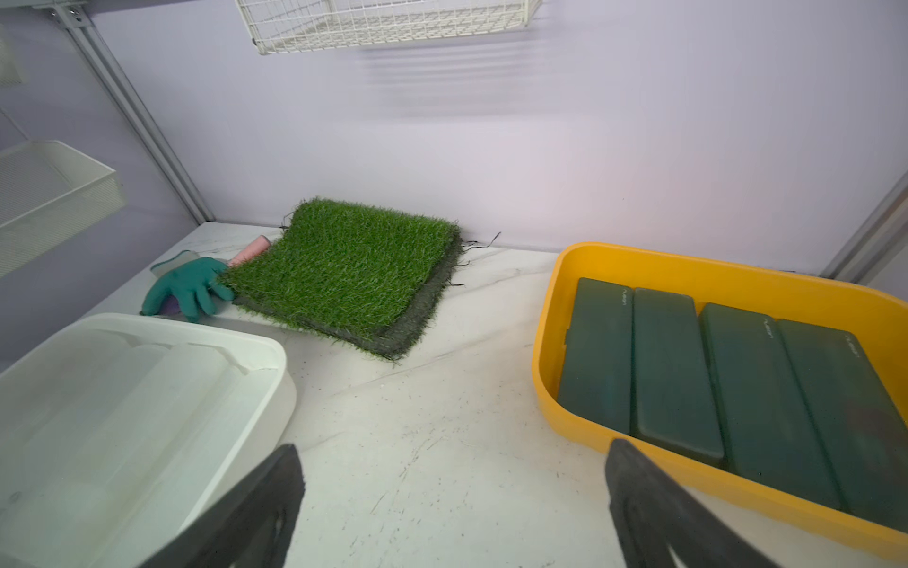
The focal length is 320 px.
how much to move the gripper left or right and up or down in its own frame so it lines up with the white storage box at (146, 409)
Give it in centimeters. left 34.9 centimeters, then down 20.2 centimeters
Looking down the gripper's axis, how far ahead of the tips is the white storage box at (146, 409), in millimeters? approx. 198 millimeters
